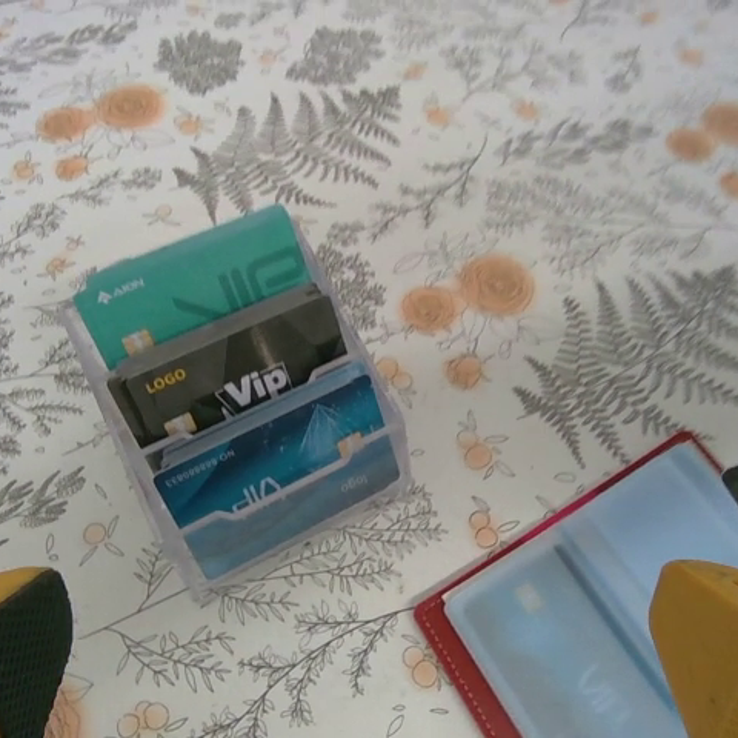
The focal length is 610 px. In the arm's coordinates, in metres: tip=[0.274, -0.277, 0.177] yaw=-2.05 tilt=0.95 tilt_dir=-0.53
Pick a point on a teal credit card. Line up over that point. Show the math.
Teal credit card: at (148, 299)
Going straight down, the gripper lands at: (335, 661)
Gap right in the image ≈ -0.075 m
Gap up in the image ≈ 0.128 m
Image right, in the arm's axes = (cos(yaw), sin(yaw)) = (cos(-2.05), sin(-2.05)) = (-0.461, -0.887)
Image up, in the arm's axes = (-sin(yaw), cos(yaw)) = (0.887, -0.461)
Move = gap right · image right + gap up · image up = -0.075 · (-0.461, -0.887) + 0.128 · (0.887, -0.461) = (0.148, 0.008) m
New position = tip + move = (0.274, -0.277) + (0.148, 0.008) = (0.422, -0.269) m
Distance to move = √(0.148² + 0.008²) = 0.148 m
Lined up before moving (within 0.02 m)? 0.148 ≥ 0.02, so no
